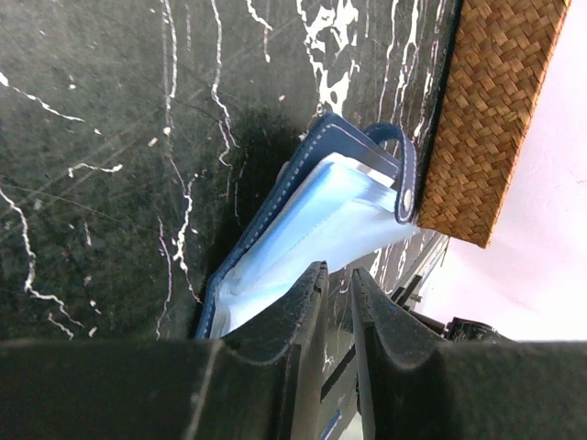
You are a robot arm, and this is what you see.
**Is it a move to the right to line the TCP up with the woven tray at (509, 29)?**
Yes

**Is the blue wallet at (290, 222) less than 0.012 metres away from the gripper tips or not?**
No

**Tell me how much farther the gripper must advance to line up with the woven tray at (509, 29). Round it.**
Around 24 centimetres to go.

